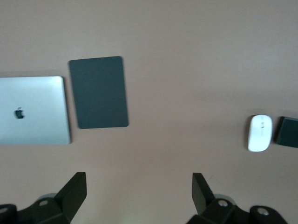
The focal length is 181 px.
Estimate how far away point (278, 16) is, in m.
0.471
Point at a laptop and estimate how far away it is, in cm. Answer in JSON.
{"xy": [32, 111], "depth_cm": 55.1}
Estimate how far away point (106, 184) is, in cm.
59.9
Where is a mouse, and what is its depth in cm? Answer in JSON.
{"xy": [259, 132], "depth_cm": 51.6}
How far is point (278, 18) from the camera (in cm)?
47.3
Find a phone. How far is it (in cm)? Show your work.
Pixel: (287, 132)
Opposite edges: (285, 145), (289, 117)
Span in the image = sqrt((289 - 285)^2 + (145 - 117)^2) = 28 px
Physical span ≈ 8.4 cm
Distance from the camera = focal length * physical span / span in the image = 181 * 8.4 / 28 = 54.3 cm
